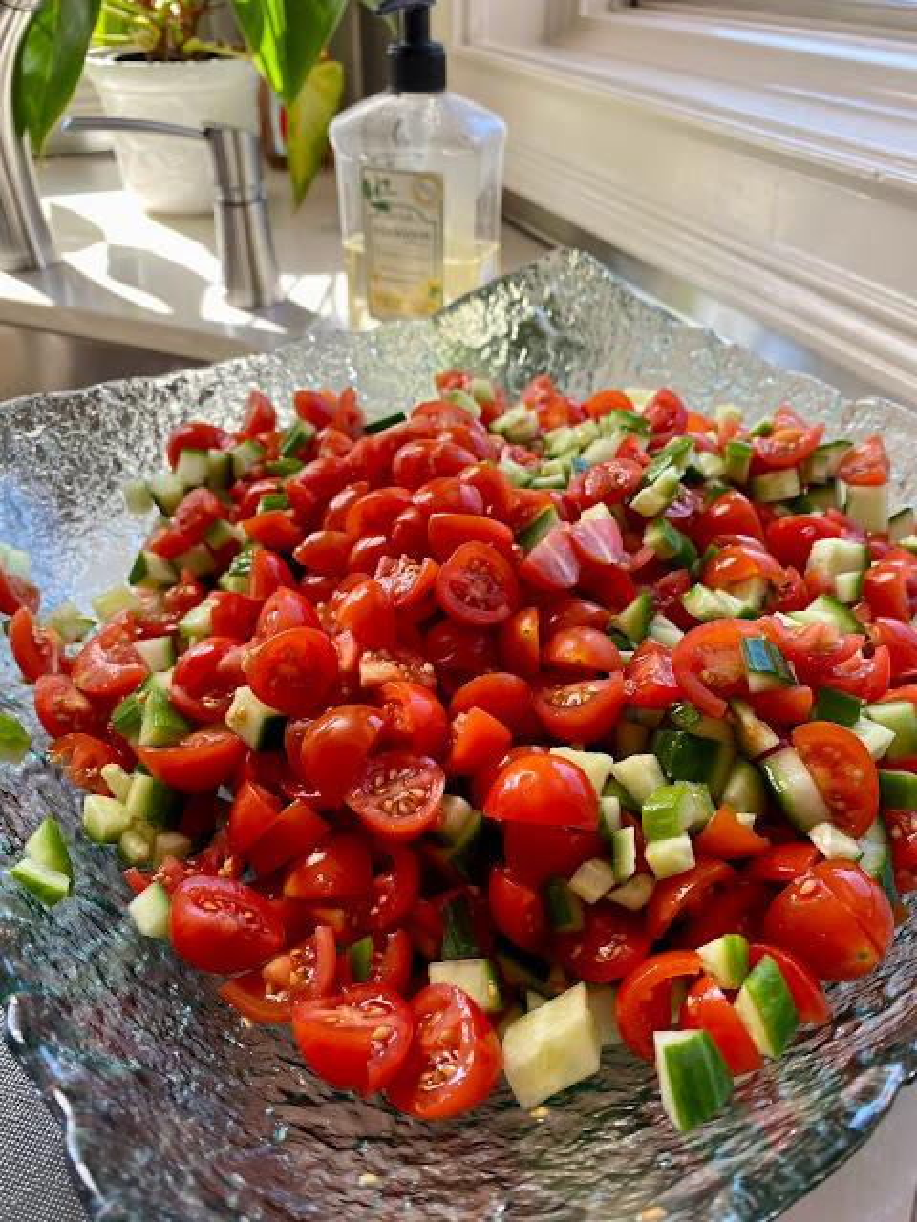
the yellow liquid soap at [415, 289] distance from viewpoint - 92.4 centimetres
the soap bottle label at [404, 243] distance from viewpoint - 91.3 centimetres
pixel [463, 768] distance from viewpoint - 60.4 centimetres
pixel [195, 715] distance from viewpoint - 63.6 centimetres
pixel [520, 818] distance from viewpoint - 58.0 centimetres
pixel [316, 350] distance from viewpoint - 85.1 centimetres
